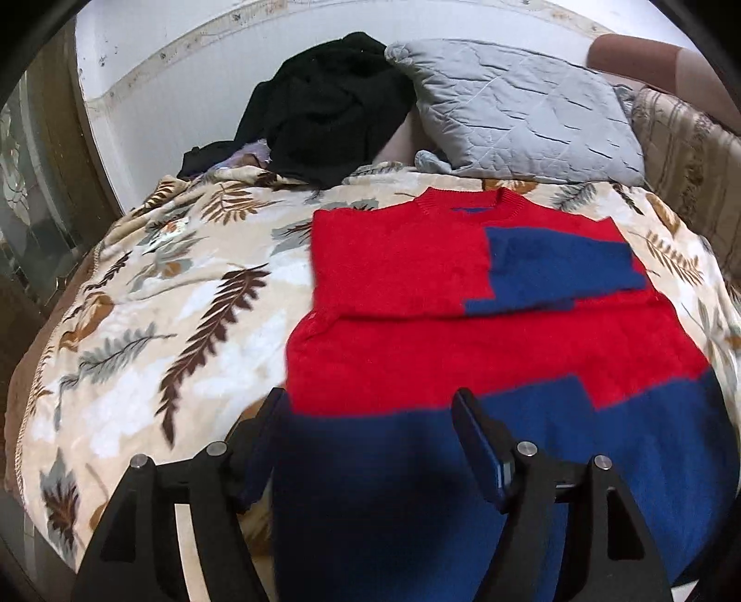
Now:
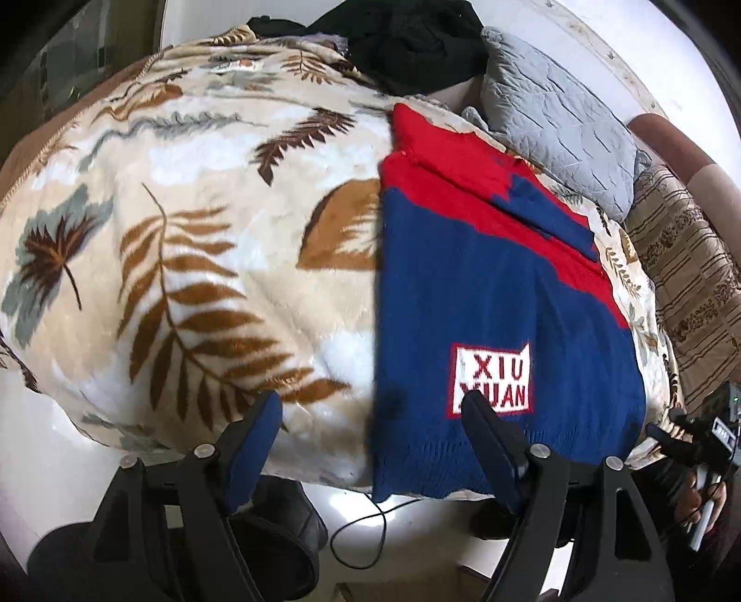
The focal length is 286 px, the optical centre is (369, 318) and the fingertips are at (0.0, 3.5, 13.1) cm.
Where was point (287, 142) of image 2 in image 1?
[185, 366]
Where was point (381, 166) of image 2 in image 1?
[287, 354]
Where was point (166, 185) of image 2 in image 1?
[103, 458]
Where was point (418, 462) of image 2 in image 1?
out of view
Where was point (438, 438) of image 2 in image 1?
out of view
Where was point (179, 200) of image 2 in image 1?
[113, 478]
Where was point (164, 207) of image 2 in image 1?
[106, 487]
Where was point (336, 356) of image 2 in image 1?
out of view
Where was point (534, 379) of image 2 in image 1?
out of view
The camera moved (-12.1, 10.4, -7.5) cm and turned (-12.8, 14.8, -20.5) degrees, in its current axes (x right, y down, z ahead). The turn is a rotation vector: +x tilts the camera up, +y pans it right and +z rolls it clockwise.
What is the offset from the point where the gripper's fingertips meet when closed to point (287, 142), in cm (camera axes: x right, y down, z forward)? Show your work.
Same point in image 1: (185, 366)
Lens distortion: too large to triangulate
Depth ≈ 23.5 cm
Right of the camera ≈ -8.1 cm
Down from the camera ≈ -17.5 cm
From the fingertips = (right, down, depth) − fingertips = (-8.1, -17.5, 23.5) − (0.0, 3.5, 13.1) = (-8.1, -21.0, 10.4) cm
Would the fingertips close on that exact spot? no
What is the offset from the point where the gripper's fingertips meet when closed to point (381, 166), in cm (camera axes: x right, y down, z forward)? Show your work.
Same point in image 1: (287, 354)
Lens distortion: large, but it has little effect on this depth
With the camera's turn undone = (287, 354) rotated by (12.8, -14.8, 20.5) degrees = (202, 242)
Parallax in x = 202 − 381 = -179 px
Pixels from centre = 202 − 369 = -167 px
Depth = (focal length × move right − pixels from centre × move ahead) ÷ parallax = (286 × (-12.1) − (-167) × (-7.5)) ÷ (-179) = (-3460.6 − 1252.5) ÷ (-179) = -4713.1 ÷ (-179) = 26.3 cm
Right of the camera ≈ 1.2 cm
Down from the camera ≈ -15.7 cm
From the fingertips = (right, down, depth) − fingertips = (1.2, -15.7, 26.3) − (0.0, 3.5, 13.1) = (1.2, -19.2, 13.2) cm
Would the fingertips close on that exact spot? no
